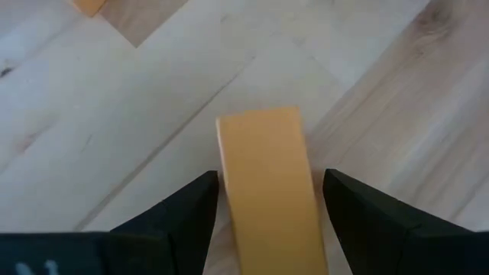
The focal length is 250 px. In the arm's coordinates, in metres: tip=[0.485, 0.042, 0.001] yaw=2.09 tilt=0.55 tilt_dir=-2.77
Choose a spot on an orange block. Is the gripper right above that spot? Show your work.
Orange block: at (263, 176)
Going straight down, the gripper lands at: (271, 181)
Gap right in the picture ≈ -0.006 m
Gap up in the picture ≈ 0.001 m
Picture right, in the arm's axes = (cos(yaw), sin(yaw)) = (cos(2.09), sin(2.09)) = (-0.496, 0.868)
Picture up, in the arm's axes = (-sin(yaw), cos(yaw)) = (-0.868, -0.496)
Move = gap right × picture right + gap up × picture up = -0.006 × (-0.496, 0.868) + 0.001 × (-0.868, -0.496) = (0.002, -0.006) m
Goal = tip + move = (0.485, 0.042) + (0.002, -0.006) = (0.487, 0.036) m
Distance to move = √(0.002² + (-0.006)²) = 0.006 m
Lined up (within 0.02 m)? 0.006 < 0.02, so yes
